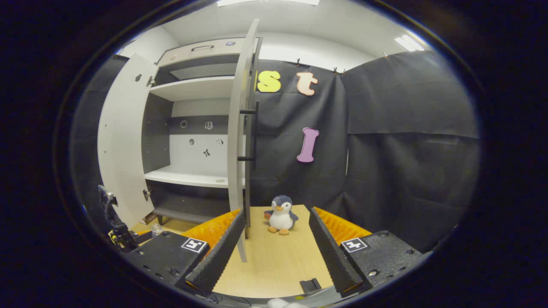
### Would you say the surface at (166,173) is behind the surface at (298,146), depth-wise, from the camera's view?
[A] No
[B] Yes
[A] No

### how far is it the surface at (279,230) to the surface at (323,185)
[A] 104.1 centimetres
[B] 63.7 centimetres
[B] 63.7 centimetres

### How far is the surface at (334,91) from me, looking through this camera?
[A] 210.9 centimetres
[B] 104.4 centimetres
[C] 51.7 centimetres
[B] 104.4 centimetres

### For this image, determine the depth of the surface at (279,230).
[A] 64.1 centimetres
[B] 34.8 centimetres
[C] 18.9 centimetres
[A] 64.1 centimetres

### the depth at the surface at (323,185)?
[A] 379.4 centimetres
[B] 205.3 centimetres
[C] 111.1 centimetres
[C] 111.1 centimetres

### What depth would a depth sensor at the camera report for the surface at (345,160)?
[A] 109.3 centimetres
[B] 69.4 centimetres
[A] 109.3 centimetres

